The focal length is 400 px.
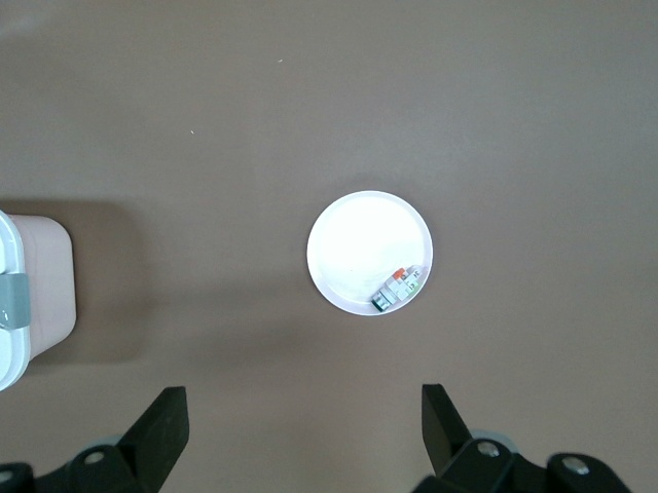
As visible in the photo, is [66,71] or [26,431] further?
[26,431]

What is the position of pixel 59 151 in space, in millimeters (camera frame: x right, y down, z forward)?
(-411, -146, 595)

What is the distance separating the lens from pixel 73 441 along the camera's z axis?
0.64m

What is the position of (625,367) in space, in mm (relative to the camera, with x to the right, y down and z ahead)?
(456, 185, 610)

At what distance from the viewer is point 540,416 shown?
621 mm

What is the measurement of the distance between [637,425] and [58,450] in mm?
928

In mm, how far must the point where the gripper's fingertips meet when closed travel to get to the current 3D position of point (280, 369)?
481

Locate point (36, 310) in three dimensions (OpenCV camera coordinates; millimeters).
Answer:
(-376, 80, 503)

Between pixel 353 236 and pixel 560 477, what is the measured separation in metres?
0.51

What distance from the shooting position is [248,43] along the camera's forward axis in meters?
0.57

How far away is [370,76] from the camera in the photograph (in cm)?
57.5

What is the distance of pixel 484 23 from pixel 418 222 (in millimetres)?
300

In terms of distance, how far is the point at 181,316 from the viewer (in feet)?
2.02

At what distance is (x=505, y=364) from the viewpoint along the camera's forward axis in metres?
0.61

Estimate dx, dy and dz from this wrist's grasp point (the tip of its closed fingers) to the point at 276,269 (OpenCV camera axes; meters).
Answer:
(-0.073, -0.027, 0.442)

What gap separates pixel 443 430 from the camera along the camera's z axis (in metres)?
0.12

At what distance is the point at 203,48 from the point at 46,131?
0.878 ft

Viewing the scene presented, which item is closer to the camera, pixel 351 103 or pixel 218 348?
pixel 351 103

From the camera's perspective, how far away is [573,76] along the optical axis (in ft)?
1.87

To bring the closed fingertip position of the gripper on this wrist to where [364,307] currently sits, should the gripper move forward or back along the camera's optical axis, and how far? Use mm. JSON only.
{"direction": "forward", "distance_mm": 436}

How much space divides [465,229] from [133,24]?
0.57 meters

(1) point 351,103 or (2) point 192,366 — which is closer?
(1) point 351,103

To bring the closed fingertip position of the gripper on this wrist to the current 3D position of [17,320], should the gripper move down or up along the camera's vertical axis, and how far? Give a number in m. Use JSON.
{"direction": "down", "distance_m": 0.026}

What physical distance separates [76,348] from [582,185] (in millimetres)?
817

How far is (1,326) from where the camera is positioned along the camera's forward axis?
0.46 meters
